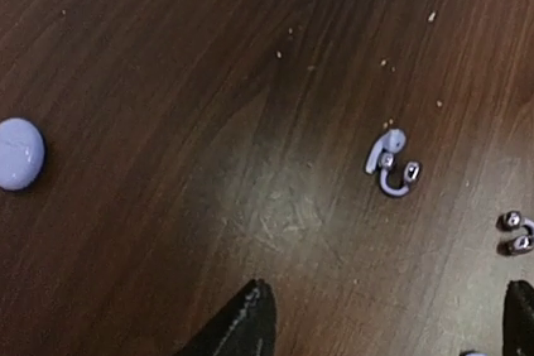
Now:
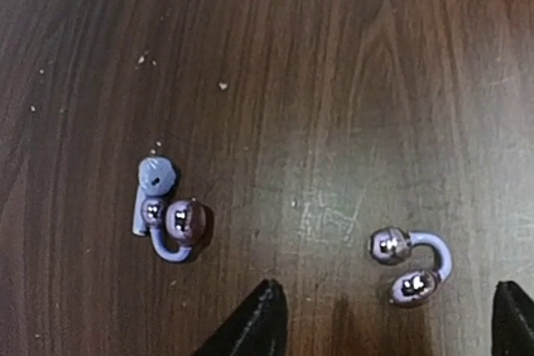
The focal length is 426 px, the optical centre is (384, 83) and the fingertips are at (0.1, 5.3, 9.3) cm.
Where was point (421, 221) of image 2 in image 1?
[528, 214]
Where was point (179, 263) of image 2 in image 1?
[393, 196]
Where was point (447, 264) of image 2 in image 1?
out of view
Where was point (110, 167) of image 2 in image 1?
[350, 122]
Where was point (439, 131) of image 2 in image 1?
out of view
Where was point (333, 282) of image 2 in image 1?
[479, 230]
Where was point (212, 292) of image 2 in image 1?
[408, 219]
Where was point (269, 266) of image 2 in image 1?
[446, 213]
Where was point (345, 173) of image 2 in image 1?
[497, 177]
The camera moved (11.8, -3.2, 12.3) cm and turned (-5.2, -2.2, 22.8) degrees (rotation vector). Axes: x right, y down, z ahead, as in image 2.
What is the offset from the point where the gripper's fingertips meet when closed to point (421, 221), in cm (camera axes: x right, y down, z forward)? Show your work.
Match in image 1: (528, 214)
Lens distortion: too large to triangulate
Depth ≈ 15.2 cm
Right of the camera ≈ 1.3 cm
Down from the camera ≈ 5.1 cm
From the fingertips = (right, down, depth) - fingertips = (1.3, 5.1, 15.2) - (0.1, 5.3, 9.3) = (1.2, -0.2, 5.9) cm
Would the fingertips close on that exact spot? no
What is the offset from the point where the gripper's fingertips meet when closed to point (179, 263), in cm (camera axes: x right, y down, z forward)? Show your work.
Match in image 1: (393, 196)
Lens distortion: too large to triangulate
Depth ≈ 14.6 cm
Right of the camera ≈ -8.2 cm
Down from the camera ≈ 7.2 cm
From the fingertips = (right, down, depth) - fingertips = (-8.2, 7.2, 14.6) - (0.1, 5.3, 9.3) = (-8.3, 1.9, 5.3) cm
Would the fingertips close on that exact spot? no
